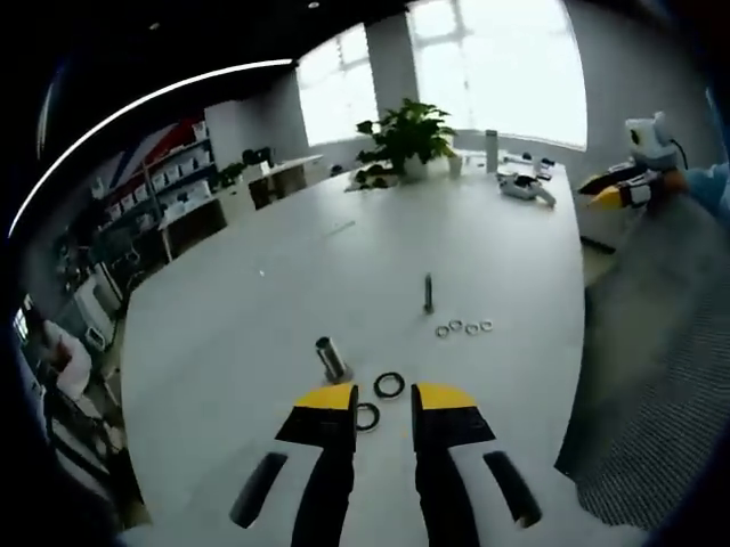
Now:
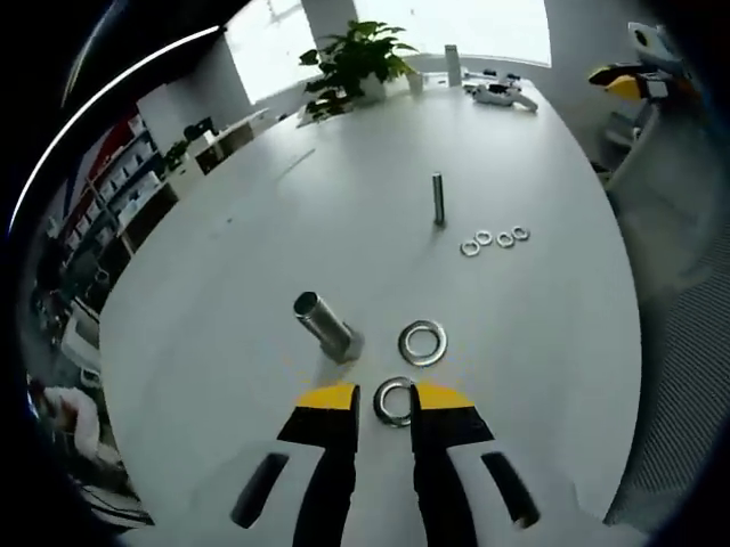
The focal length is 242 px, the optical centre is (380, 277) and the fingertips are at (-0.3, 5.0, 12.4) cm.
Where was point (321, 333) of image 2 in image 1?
[328, 364]
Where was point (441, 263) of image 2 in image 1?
[421, 338]
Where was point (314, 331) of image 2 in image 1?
[324, 361]
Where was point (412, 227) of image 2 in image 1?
[408, 305]
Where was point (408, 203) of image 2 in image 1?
[412, 285]
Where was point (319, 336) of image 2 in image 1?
[327, 365]
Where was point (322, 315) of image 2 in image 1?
[330, 352]
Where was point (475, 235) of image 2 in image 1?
[450, 321]
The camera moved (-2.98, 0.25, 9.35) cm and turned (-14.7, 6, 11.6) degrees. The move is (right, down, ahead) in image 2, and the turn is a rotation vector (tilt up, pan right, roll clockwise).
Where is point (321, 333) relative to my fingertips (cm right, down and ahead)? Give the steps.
Match in image 1: (328, 364)
Lens distortion: too large to triangulate
Depth ~ 14.7 cm
Right of the camera ~ -3.8 cm
Down from the camera ~ 3.6 cm
From the fingertips = (right, down, depth) - fingertips = (-3.8, 3.6, 14.7) - (-0.3, 5.0, 12.4) = (-3.5, -1.4, 2.3) cm
If I closed now, would that point be between the fingertips? no
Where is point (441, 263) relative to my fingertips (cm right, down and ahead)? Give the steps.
Match in image 1: (421, 338)
Lens distortion: small
Corrected for the turn = (421, 338) rotated by (14.7, -6, -11.6) degrees = (399, 268)
Disparity in x = 399 - 441 = -42 px
Pixels from centre = 399 - 380 = 19 px
Depth = (focal length * move right - pixels from centre * move ahead) / disparity = (242 * (-2.98) - 19 * 9.35) / (-42) = (-721.16 - 177.65) / (-42) = -898.81 / (-42) = 21.4 cm
Right of the camera = (x - centre x) * depth / focal length = (441 - 380) * 21.4 / 242 = 5.4 cm
Down from the camera = (y - centre y) * depth / focal length = (263 - 277) * 21.4 / 242 = -1.2 cm
From the fingertips = (right, down, depth) - fingertips = (5.4, -1.2, 21.4) - (-0.3, 5.0, 12.4) = (5.7, -6.2, 9.0) cm
If I closed now, would that point be between the fingertips? no
